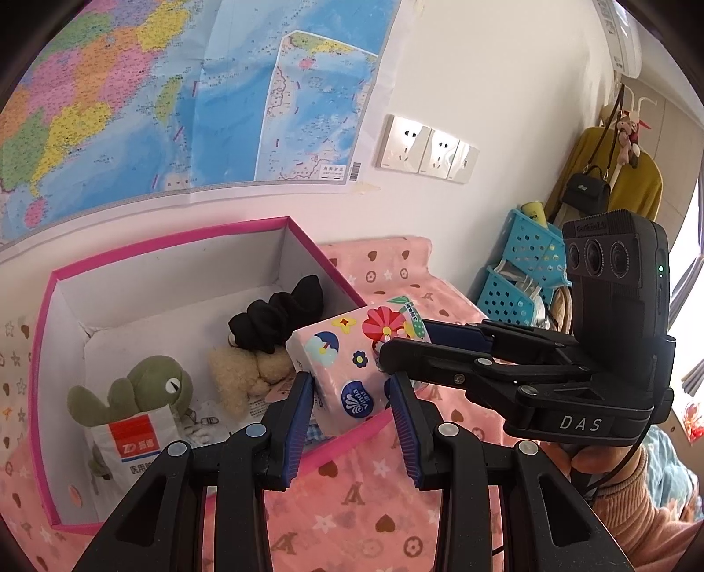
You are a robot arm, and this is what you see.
- Tell me how far into the scene the spot at pixel (181, 335) sits, measured from the camera. (Unit: mm) Format: JSON
- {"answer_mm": 268}
- What distance is the pink box at pixel (167, 240) from the camera at? (Unit: mm) Format: JSON
- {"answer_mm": 225}
- does the spot at pixel (508, 457) sit further than 30 mm away from the lens
Format: JSON
- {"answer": true}
- Can you tell how much farther the camera is from the spot at pixel (404, 142) than from the plush frog at pixel (141, 387)? (Unit: mm) Format: JSON
- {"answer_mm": 184}
- is the spot at pixel (346, 493) behind the spot at pixel (347, 108) depth-wise
Format: JSON
- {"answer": false}
- What distance is there between the pink box at pixel (167, 240) and the spot at pixel (404, 142)? (Unit: mm) Format: JSON
- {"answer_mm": 340}
- How far is the spot at pixel (236, 307) from where the picture was taken? (Unit: mm) Format: JSON
- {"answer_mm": 321}
